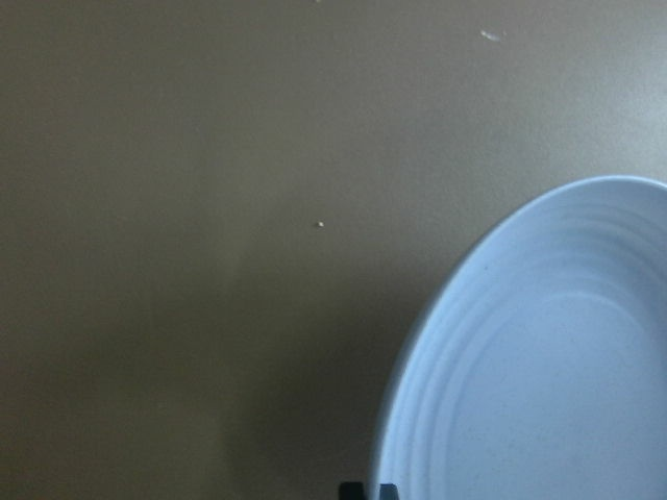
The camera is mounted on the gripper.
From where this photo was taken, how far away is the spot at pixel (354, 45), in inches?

8.6 inches

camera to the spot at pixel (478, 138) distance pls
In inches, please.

9.4 inches

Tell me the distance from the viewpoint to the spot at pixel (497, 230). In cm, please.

17.4 centimetres

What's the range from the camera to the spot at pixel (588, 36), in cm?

26.4 centimetres

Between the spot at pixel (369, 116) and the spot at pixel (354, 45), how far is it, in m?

0.032 metres

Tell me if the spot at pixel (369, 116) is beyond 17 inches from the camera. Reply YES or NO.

NO

